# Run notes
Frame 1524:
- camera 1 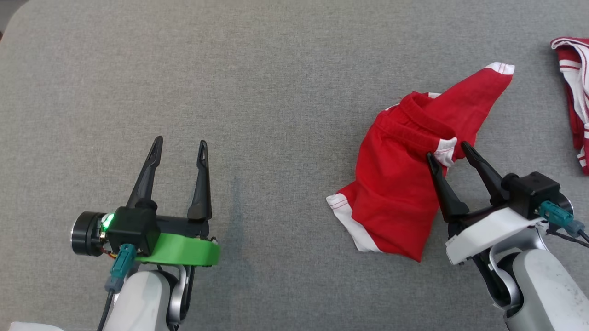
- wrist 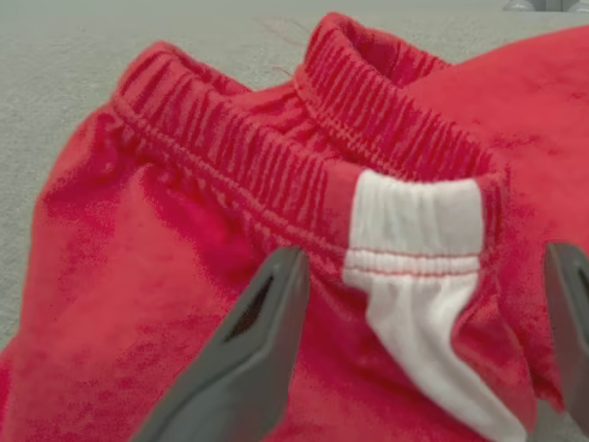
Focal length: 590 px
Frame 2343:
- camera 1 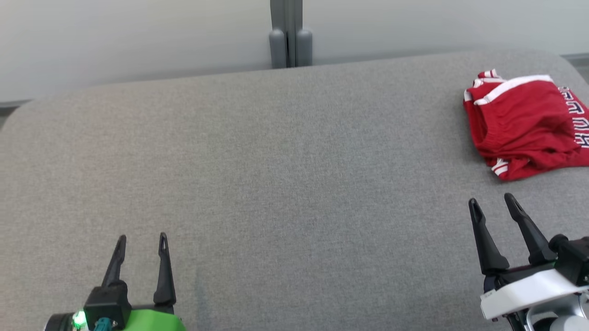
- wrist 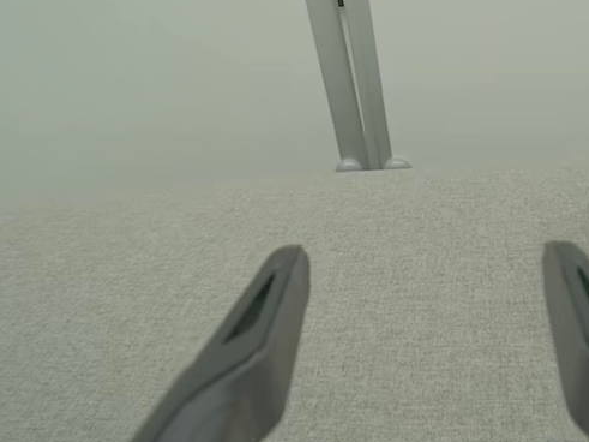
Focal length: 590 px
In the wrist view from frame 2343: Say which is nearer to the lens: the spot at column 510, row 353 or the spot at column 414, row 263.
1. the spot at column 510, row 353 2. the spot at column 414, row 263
1. the spot at column 510, row 353
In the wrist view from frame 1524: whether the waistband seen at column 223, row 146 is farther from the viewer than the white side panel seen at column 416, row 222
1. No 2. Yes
2. Yes
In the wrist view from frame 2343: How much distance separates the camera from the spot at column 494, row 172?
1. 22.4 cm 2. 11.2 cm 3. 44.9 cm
3. 44.9 cm
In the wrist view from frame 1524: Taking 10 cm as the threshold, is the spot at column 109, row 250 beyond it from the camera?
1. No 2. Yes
2. Yes
